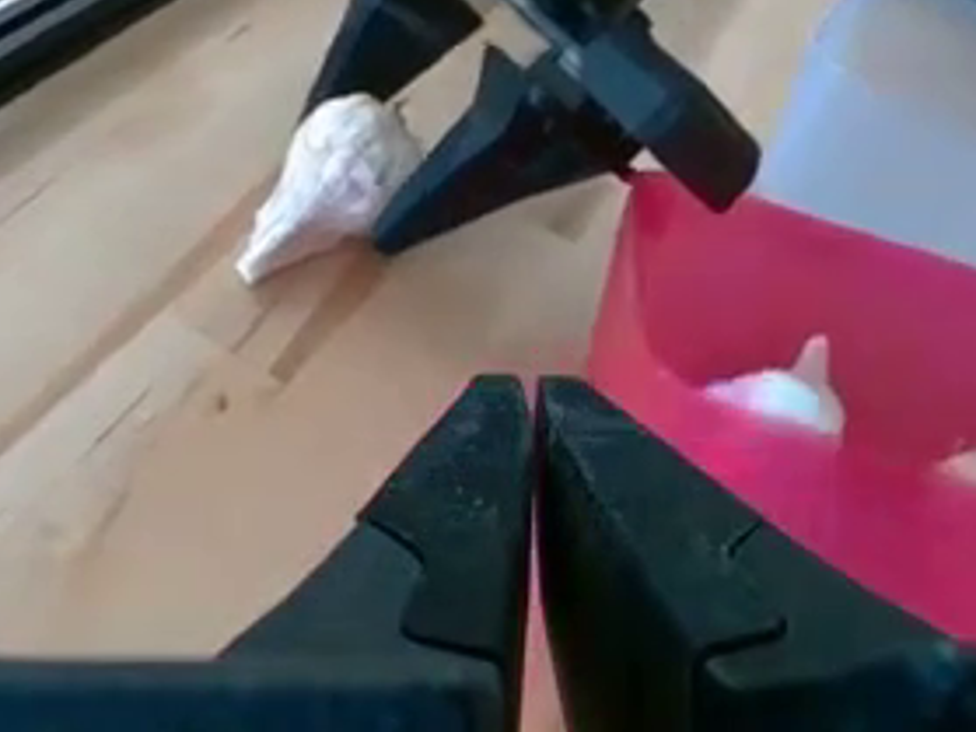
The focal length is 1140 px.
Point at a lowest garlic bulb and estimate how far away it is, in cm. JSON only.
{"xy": [351, 152], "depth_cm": 34.6}
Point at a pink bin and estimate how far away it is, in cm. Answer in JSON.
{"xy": [974, 362], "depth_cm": 31.7}
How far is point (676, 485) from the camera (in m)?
0.079
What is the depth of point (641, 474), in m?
0.081
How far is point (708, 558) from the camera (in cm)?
6.8
